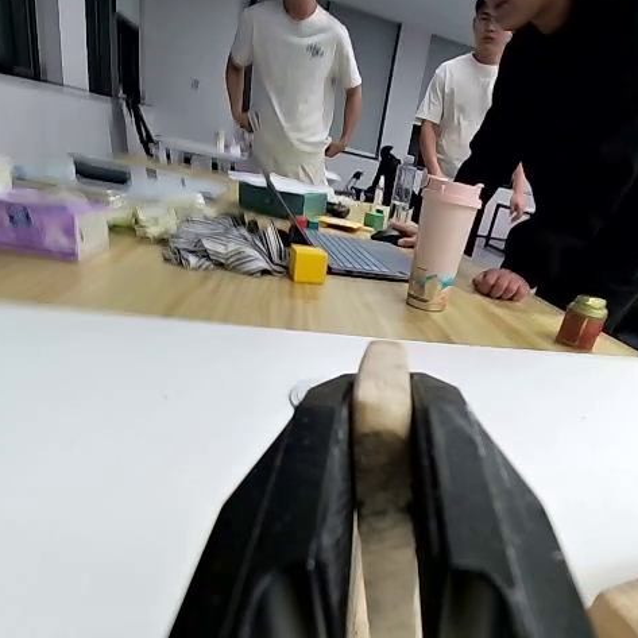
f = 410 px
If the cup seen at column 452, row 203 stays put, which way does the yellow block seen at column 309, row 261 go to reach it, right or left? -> right
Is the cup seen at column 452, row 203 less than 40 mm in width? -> No.
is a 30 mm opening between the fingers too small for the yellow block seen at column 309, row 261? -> Yes.
